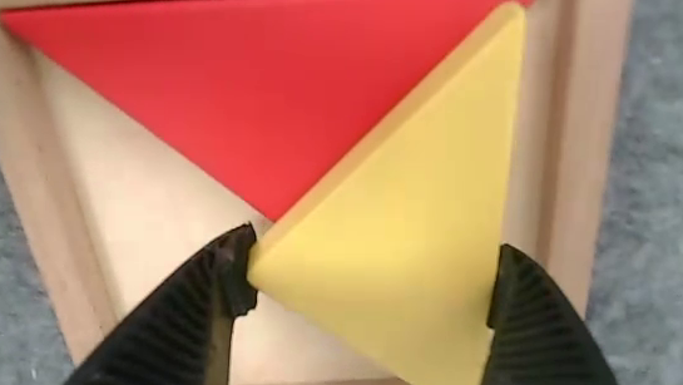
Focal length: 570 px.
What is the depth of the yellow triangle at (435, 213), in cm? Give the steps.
Real span ≈ 6.2 cm
Edges: (352, 347), (521, 77)
Span in pixels = √((521 − 352)² + (347 − 77)²) = 319 px
Distance = focal length × real span ÷ span in pixels = 570 × 6.2 ÷ 319 = 11.1 cm
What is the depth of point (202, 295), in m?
0.100
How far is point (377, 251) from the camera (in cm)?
10.8
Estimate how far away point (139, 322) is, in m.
0.093
